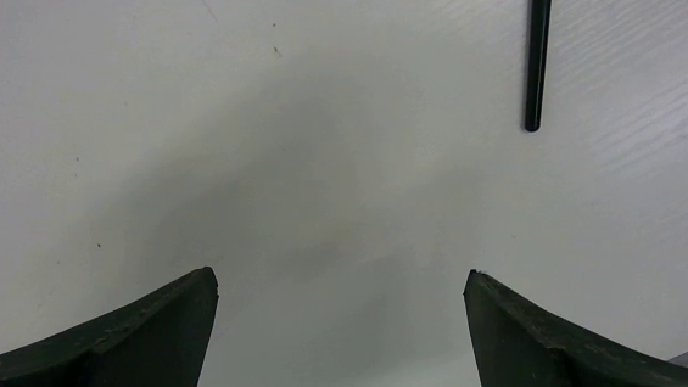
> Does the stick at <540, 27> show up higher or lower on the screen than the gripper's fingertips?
higher
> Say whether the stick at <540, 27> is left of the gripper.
no
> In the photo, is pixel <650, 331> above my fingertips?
no
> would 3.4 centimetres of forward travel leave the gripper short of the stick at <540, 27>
yes
